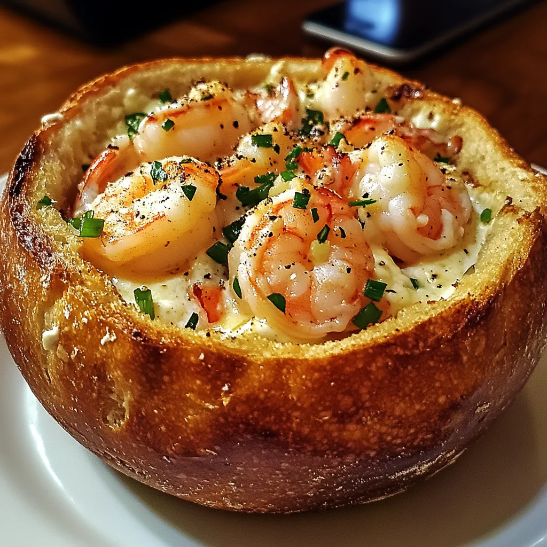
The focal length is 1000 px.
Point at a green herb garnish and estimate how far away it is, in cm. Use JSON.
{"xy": [253, 194], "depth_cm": 26.6}
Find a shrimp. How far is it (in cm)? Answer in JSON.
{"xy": [179, 137], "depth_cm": 27.6}
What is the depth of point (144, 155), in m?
0.28
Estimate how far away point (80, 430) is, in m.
0.24
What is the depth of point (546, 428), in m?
0.26
